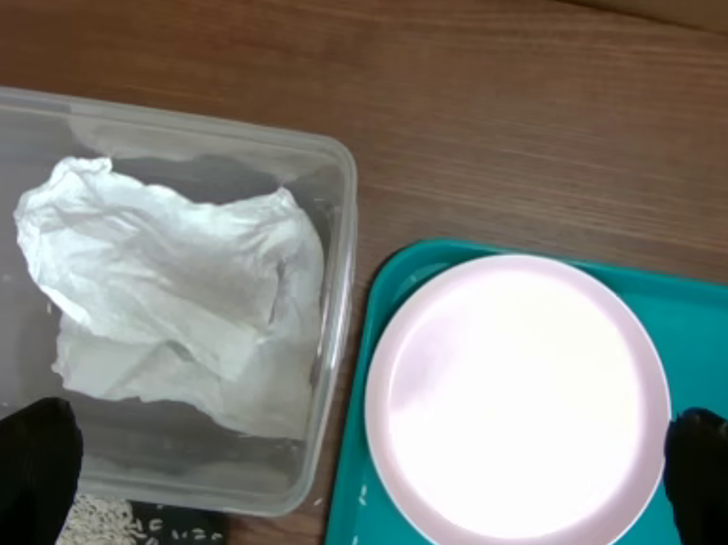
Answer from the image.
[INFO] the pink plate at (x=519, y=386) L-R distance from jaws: Right: 9 centimetres
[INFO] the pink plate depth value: 39 centimetres
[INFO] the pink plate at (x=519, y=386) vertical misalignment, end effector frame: Down: 20 centimetres
